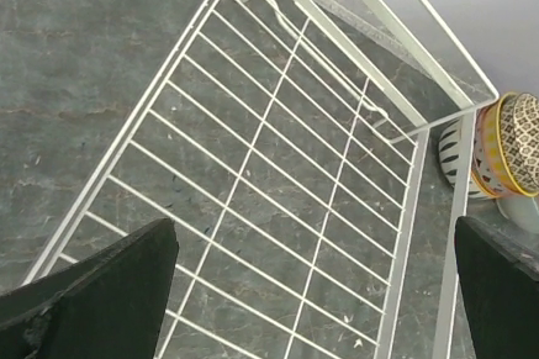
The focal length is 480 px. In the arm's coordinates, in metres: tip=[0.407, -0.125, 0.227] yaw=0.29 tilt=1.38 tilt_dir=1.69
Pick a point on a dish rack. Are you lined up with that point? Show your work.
Dish rack: at (284, 146)
Where the gripper would land if lowered straight down: (86, 308)
Gap right in the picture: about 0.143 m
Gap up in the picture: about 0.158 m
Picture right, in the arm's axes = (cos(yaw), sin(yaw)) = (cos(0.29), sin(0.29)) = (0.958, 0.286)
Picture up, in the arm's axes = (-sin(yaw), cos(yaw)) = (-0.286, 0.958)
Move = gap right * picture right + gap up * picture up = 0.143 * (0.958, 0.286) + 0.158 * (-0.286, 0.958) = (0.092, 0.192) m
Target = tip + move = (0.407, -0.125) + (0.092, 0.192) = (0.499, 0.067) m
Distance to move = sqrt(0.092^2 + 0.192^2) = 0.213 m
Lined up (within 0.02 m)? 0.213 >= 0.02, so no
